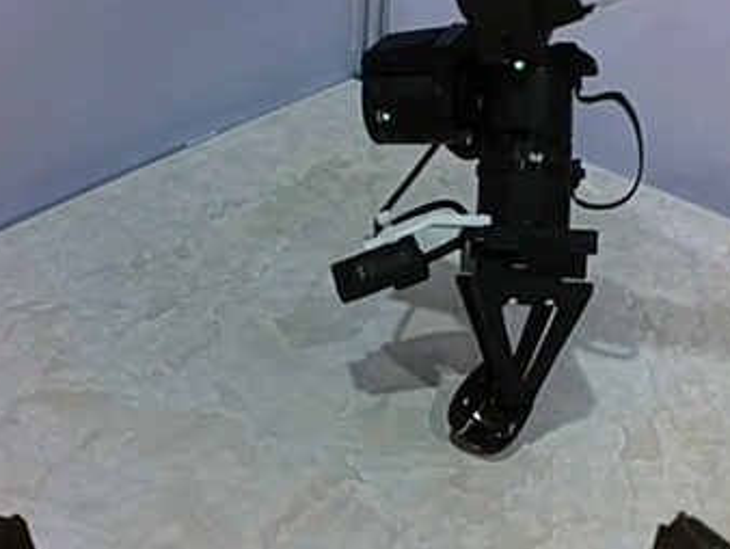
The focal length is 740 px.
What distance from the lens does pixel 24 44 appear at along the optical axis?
0.55 metres

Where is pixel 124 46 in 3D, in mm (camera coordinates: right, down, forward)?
(-225, -210, 637)

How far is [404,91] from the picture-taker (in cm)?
42.1

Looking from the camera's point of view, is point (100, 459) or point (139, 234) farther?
point (139, 234)

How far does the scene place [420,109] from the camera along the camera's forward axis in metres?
0.42

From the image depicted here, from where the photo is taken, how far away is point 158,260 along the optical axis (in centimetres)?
56.5

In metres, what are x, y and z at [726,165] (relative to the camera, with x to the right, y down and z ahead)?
(0.377, -0.105, 0.697)

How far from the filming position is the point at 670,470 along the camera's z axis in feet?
1.37

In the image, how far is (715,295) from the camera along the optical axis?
563 millimetres

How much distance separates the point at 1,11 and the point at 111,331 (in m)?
0.28

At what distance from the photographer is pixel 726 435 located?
44.0 centimetres

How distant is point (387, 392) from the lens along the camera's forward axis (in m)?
0.47

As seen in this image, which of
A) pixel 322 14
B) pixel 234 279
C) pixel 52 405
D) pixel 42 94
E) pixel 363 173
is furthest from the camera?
pixel 322 14

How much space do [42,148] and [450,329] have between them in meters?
0.39

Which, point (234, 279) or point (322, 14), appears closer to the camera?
point (234, 279)

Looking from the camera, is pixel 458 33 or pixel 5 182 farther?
pixel 5 182

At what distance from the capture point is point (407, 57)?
41.5 cm

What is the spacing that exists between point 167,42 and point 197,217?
191 millimetres

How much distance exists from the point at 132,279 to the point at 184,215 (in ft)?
0.32

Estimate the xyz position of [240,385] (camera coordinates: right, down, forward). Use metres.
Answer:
(-0.079, 0.072, 0.464)

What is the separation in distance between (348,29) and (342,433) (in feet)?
1.96

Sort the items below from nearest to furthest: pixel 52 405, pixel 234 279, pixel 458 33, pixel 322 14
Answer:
pixel 458 33 → pixel 52 405 → pixel 234 279 → pixel 322 14

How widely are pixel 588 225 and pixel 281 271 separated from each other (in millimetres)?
279
